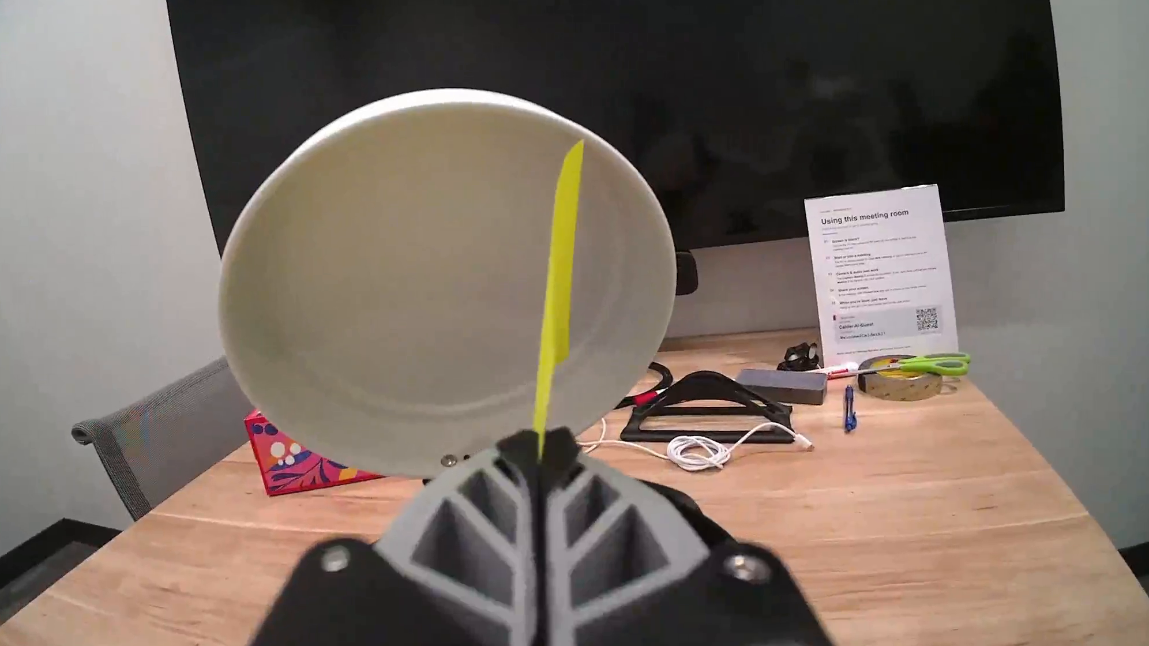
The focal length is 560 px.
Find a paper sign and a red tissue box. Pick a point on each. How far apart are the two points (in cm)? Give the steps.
Paper sign: at (881, 266), depth ≈ 85.0 cm
Red tissue box: at (292, 469), depth ≈ 74.8 cm
Difference in the image plane ≈ 92.8 cm
Depth difference = 85.0 - 74.8 = 10.2 cm
Distance = √(difference in the image plane² + depth difference²) = √(92.8² + 10.2²) = 93.4 cm
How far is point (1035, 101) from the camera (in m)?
0.762
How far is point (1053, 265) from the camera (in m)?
0.929
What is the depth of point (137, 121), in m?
1.385
